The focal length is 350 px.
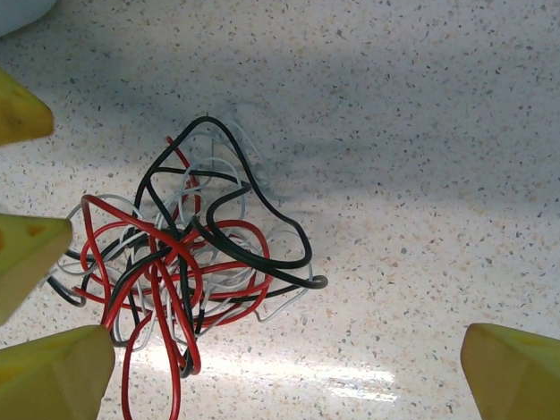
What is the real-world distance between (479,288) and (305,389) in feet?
0.413

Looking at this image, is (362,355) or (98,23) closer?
(362,355)

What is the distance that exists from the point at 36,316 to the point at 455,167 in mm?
305

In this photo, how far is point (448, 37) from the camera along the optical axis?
21.4 cm

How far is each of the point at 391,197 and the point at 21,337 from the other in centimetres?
28.0

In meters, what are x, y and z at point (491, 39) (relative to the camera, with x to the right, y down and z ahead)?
(0.128, -0.103, 0.211)

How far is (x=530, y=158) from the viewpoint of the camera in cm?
20.7

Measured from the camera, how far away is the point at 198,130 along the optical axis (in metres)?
0.236

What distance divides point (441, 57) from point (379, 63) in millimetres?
37

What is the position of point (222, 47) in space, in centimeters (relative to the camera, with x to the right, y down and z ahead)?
(-3.9, -10.9, 23.4)

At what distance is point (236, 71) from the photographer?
0.764 feet

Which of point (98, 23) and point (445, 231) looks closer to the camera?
point (445, 231)

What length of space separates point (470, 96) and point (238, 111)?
145 mm

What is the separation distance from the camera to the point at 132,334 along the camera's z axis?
220 millimetres

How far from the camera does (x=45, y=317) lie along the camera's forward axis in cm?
25.1

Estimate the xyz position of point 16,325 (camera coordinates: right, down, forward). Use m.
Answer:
(-0.193, 0.085, 0.254)

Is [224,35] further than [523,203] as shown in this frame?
Yes

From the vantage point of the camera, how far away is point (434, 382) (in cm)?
21.3

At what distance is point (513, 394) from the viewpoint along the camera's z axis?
0.073 metres

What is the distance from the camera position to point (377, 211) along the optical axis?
0.219 metres

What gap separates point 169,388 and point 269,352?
75 mm
